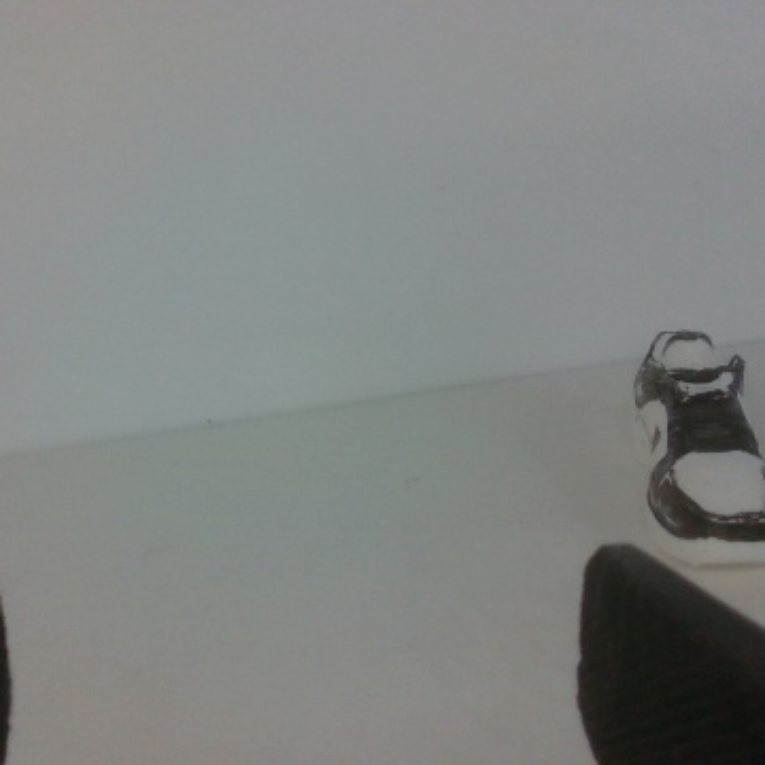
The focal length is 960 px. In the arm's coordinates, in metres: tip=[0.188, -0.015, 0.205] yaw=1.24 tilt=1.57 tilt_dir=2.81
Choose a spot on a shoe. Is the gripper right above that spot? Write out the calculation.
Shoe: at (710, 434)
Going straight down, the gripper lands: below the image
Error right in the image: about 0.190 m
Error up in the image: about 0.308 m
Image right, in the arm's axes = (cos(yaw), sin(yaw)) = (cos(1.24), sin(1.24)) = (0.325, 0.946)
Image up, in the arm's axes = (-sin(yaw), cos(yaw)) = (-0.946, 0.325)
Move = error right * image right + error up * image up = 0.190 * (0.325, 0.946) + 0.308 * (-0.946, 0.325) = (-0.230, 0.280) m
Goal = tip + move = (0.188, -0.015) + (-0.230, 0.280) = (-0.042, 0.265) m
Distance to move = sqrt((-0.230)^2 + 0.280^2) = 0.362 m
Lined up (within 0.02 m)? 0.362 >= 0.02, so no
